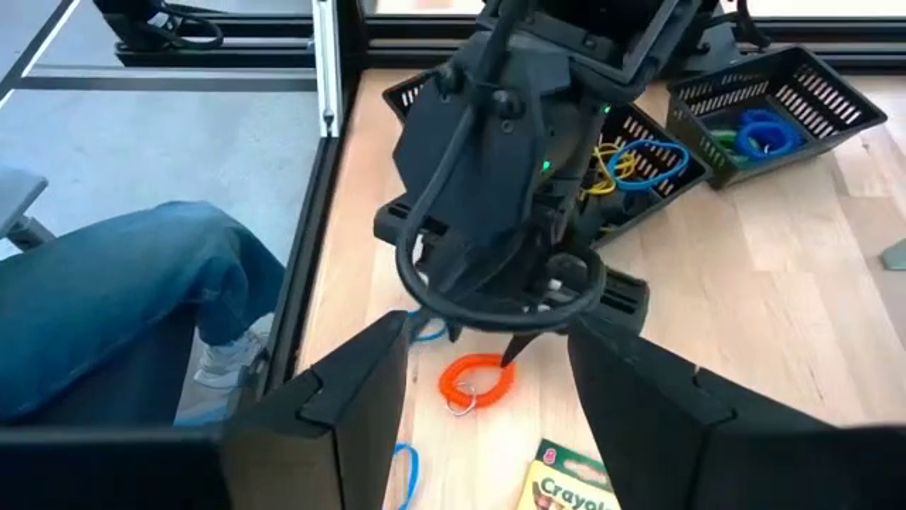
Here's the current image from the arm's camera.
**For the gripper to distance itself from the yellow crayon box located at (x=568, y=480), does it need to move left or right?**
Left.

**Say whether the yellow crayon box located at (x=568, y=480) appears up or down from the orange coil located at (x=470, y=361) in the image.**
Down.

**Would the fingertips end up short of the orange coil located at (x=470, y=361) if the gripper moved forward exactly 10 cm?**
Yes.

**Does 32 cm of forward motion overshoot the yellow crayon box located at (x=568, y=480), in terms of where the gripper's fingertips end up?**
Yes.

